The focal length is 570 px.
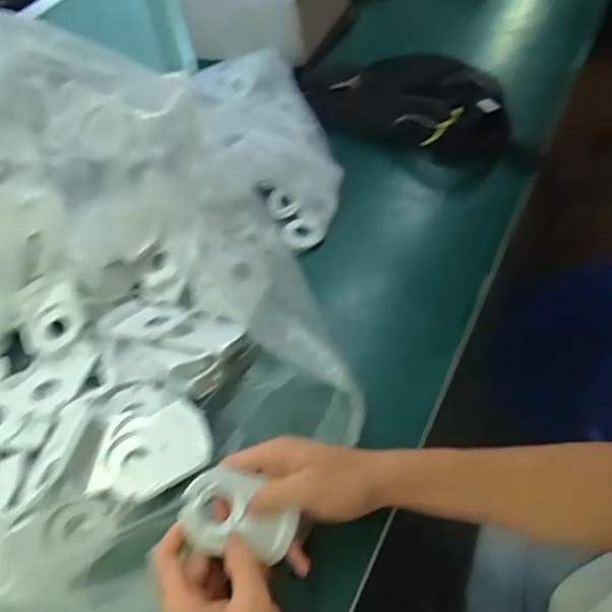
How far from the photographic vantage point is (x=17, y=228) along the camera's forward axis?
0.579 m

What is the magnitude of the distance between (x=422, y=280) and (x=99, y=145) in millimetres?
383

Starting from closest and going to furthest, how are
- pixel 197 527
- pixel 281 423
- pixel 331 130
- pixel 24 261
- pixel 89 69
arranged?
pixel 197 527, pixel 281 423, pixel 24 261, pixel 89 69, pixel 331 130

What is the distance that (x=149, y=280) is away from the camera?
0.584 metres

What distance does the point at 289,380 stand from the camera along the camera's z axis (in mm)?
508

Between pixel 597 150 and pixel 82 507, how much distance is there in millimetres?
1334

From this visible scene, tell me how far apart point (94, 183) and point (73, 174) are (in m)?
0.021

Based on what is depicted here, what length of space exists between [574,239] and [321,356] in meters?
1.075

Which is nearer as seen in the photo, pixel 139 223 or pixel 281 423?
pixel 281 423

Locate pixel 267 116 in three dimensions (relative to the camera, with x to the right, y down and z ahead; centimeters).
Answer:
(-5.0, -24.7, 74.4)

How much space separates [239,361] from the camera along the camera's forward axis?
0.534 metres

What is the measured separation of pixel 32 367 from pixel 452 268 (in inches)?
17.56

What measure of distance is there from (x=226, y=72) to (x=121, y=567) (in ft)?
2.074

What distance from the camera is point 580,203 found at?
4.326 ft

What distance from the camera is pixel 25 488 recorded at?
17.94 inches

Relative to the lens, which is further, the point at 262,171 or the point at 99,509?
the point at 262,171

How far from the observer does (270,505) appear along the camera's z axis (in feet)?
1.350

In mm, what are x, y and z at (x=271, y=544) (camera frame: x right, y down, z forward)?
(-25, 175, 419)

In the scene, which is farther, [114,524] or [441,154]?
[441,154]

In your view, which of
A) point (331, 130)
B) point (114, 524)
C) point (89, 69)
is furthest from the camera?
point (331, 130)

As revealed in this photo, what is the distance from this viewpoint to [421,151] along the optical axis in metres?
0.699

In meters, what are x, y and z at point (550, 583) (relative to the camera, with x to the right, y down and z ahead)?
(0.256, 0.290, 0.599)

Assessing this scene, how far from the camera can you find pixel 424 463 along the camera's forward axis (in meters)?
0.420
